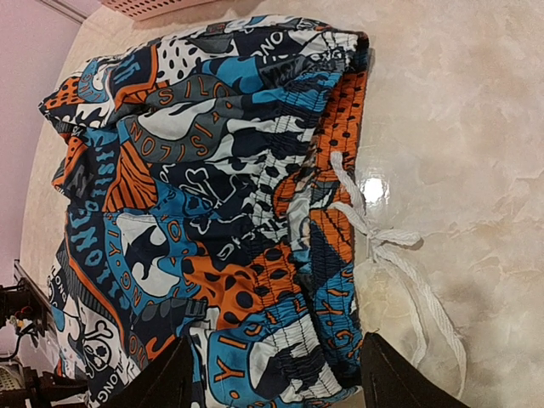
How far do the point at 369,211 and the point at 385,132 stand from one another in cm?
5.8

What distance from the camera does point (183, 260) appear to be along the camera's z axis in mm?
206

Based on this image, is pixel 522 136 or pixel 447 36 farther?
pixel 447 36

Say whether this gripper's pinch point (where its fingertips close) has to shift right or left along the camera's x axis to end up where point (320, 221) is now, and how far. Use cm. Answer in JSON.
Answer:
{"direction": "right", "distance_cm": 3.0}

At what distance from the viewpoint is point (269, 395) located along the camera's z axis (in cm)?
15.2

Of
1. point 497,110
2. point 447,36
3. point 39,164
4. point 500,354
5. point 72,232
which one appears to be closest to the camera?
point 500,354

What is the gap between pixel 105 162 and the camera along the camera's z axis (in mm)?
342

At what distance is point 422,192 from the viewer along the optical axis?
0.571 feet

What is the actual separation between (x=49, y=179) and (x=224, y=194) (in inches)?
19.44

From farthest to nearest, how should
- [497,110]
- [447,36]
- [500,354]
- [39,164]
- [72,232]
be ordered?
[39,164] → [72,232] → [447,36] → [497,110] → [500,354]

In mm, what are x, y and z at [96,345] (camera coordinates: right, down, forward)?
(-209, 168, 270)

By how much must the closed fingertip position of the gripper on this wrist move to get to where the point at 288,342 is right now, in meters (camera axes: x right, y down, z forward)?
(0.008, 0.032, 0.069)

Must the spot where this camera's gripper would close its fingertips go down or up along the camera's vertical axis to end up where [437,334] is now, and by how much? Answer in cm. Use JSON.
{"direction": "down", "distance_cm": 3.2}

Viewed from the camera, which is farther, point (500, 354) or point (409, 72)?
point (409, 72)

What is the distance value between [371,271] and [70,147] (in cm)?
42.4

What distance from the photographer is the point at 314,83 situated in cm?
18.3

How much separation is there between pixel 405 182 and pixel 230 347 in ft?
0.513

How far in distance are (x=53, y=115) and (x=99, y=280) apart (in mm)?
283

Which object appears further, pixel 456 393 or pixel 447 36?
pixel 447 36

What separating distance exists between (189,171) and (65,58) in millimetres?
779

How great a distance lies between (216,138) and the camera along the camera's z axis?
0.710 feet

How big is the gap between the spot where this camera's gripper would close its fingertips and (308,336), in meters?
0.077

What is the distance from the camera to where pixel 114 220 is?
280 mm

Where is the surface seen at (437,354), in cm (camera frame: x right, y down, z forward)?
(10.7, 9.9, 15.1)

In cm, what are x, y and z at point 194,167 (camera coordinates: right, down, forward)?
(-6.2, -2.8, 22.1)

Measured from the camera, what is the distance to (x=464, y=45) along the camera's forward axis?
16.7 cm

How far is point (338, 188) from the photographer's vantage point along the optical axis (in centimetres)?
19.1
